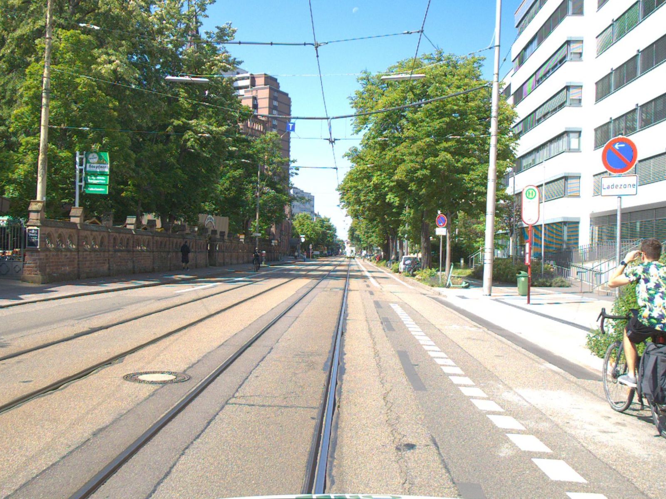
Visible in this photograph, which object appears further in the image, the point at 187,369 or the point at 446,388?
the point at 187,369

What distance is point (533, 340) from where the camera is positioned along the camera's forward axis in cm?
1286

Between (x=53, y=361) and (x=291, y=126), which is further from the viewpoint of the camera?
(x=291, y=126)

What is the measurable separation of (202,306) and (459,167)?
2061 centimetres

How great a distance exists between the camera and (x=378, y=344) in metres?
11.0

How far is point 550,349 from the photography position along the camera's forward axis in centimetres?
1181

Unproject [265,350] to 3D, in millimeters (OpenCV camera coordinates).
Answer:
(-1013, 1445, 10037)

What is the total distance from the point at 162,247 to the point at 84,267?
40.2ft

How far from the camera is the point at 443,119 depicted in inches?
1341

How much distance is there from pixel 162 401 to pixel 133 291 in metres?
16.4

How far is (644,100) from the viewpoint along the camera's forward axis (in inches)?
1551

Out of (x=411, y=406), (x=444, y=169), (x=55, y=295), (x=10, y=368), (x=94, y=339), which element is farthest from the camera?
(x=444, y=169)

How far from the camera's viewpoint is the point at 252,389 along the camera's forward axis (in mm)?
7199

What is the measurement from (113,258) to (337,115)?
508 inches

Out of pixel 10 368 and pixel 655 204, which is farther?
pixel 655 204

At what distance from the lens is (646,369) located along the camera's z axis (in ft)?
21.0

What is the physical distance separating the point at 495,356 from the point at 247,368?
12.8ft

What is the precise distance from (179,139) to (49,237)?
25.1 metres

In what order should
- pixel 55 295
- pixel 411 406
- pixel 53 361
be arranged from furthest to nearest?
pixel 55 295
pixel 53 361
pixel 411 406

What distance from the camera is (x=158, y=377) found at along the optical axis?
7.69m

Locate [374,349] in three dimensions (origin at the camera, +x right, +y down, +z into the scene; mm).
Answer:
(631, 1470, 10382)

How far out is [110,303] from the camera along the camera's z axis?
1711 centimetres

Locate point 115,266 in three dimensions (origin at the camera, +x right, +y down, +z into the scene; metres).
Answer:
(-10.35, 0.77, 31.62)
